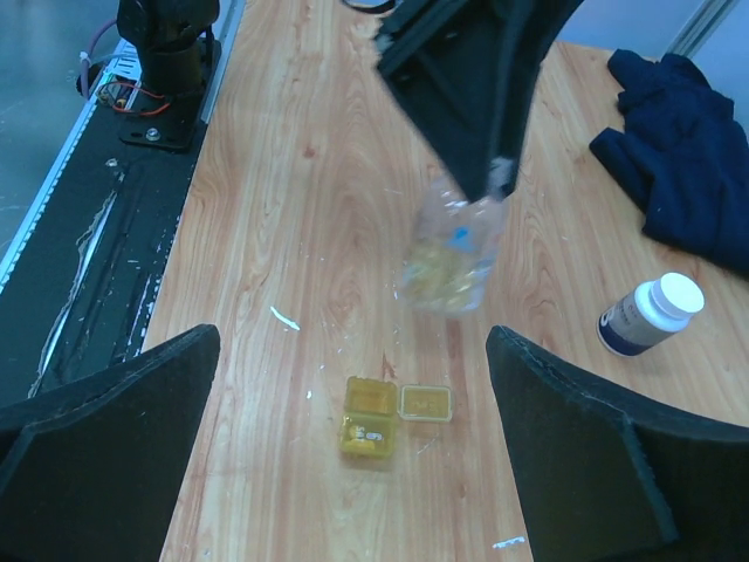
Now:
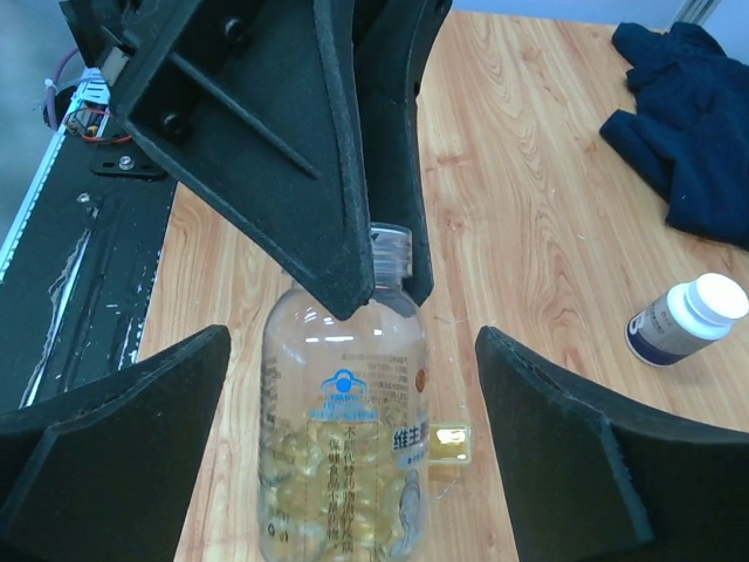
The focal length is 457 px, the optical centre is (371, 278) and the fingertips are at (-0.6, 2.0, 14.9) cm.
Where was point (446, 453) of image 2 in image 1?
[427, 413]
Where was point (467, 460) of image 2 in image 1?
[445, 421]
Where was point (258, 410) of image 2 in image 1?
[261, 363]
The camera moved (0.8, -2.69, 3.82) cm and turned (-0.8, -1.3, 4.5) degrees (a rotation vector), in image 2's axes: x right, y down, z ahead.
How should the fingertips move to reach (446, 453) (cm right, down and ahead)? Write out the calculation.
In image 1: (427, 413)
Lens distortion: small
With the camera's turn undone = (427, 413) rotated by (0.8, 1.3, -4.5) degrees = (447, 401)
Shift in y = 401 − 453 = -52 px
Pixels from centre = 401 − 278 = 123 px
Depth = (focal length × move down − pixels from centre × move ahead) ÷ shift = (457 × (-2.69) − 123 × 3.82) ÷ (-52) = (-1229.33 − 469.86) ÷ (-52) = -1699.19 ÷ (-52) = 32.7 cm
Right of the camera = (x − centre x) × depth ÷ focal length = (446 − 371) × 32.7 ÷ 457 = 5.4 cm
Down from the camera = (y − centre y) × depth ÷ focal length = (453 − 278) × 32.7 ÷ 457 = 12.5 cm
Offset = (right, down, depth) − fingertips = (5.4, 12.5, 32.7) − (-0.6, 2.0, 14.9) = (6.0, 10.5, 17.8) cm
Between the fingers? no
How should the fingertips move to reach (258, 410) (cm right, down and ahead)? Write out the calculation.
In image 1: (261, 363)
Lens distortion: small
With the camera's turn undone = (261, 363) rotated by (0.8, 1.3, -4.5) degrees = (279, 364)
Shift in y = 364 − 410 = -46 px
Pixels from centre = 364 − 278 = 86 px
Depth = (focal length × move down − pixels from centre × move ahead) ÷ shift = (457 × (-2.69) − 86 × 3.82) ÷ (-46) = (-1229.33 − 328.52) ÷ (-46) = -1557.85 ÷ (-46) = 33.9 cm
Right of the camera = (x − centre x) × depth ÷ focal length = (258 − 371) × 33.9 ÷ 457 = -8.4 cm
Down from the camera = (y − centre y) × depth ÷ focal length = (410 − 278) × 33.9 ÷ 457 = 9.8 cm
Offset = (right, down, depth) − fingertips = (-8.4, 9.8, 33.9) − (-0.6, 2.0, 14.9) = (-7.8, 7.8, 19.0) cm
Between the fingers? no
